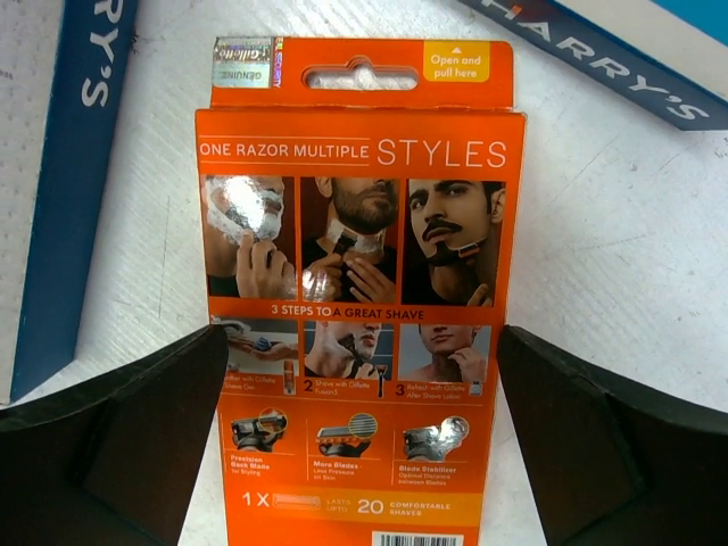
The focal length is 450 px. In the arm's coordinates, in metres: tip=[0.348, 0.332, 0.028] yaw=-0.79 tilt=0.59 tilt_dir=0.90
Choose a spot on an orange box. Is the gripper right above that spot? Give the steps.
Orange box: pixel (360, 207)
Going straight down, the gripper lands at: (352, 327)
Error right in the picture ≈ 0.002 m
Error up in the picture ≈ 0.040 m
Picture right, in the arm's axes = (cos(yaw), sin(yaw)) = (cos(-0.79), sin(-0.79)) = (0.704, -0.710)
Picture up, in the arm's axes = (-sin(yaw), cos(yaw)) = (0.710, 0.704)
Move = error right * picture right + error up * picture up = 0.002 * (0.704, -0.710) + 0.040 * (0.710, 0.704) = (0.030, 0.027) m
New position = tip + move = (0.348, 0.332) + (0.030, 0.027) = (0.378, 0.359) m
Distance to move = sqrt(0.030^2 + 0.027^2) = 0.040 m
Lined up (within 0.02 m)? 0.040 >= 0.02, so no
